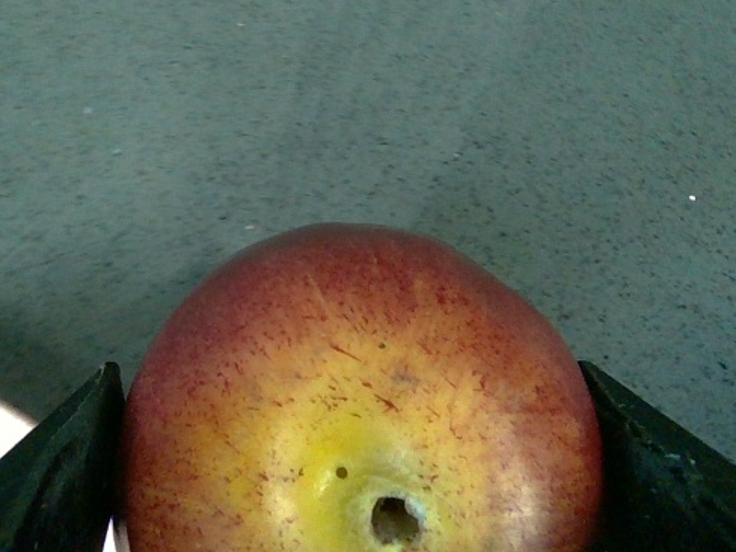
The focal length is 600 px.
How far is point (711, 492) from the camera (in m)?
0.069
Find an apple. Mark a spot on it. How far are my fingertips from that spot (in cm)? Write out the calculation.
Where the fingertips would meet: at (335, 387), depth ≈ 10.2 cm
Apple: at (362, 429), depth ≈ 7.2 cm
Forward = object depth − fingertip depth = 7.2 − 10.2 = -3.0 cm
Right of the fingertips ≈ 0.1 cm
Down from the fingertips ≈ -0.1 cm
Distance = √(forward² + right² + down²) = √((-3.0)² + 0.1² + (-0.1)²) = 3.0 cm
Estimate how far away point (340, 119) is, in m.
0.299
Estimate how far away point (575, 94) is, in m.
0.331
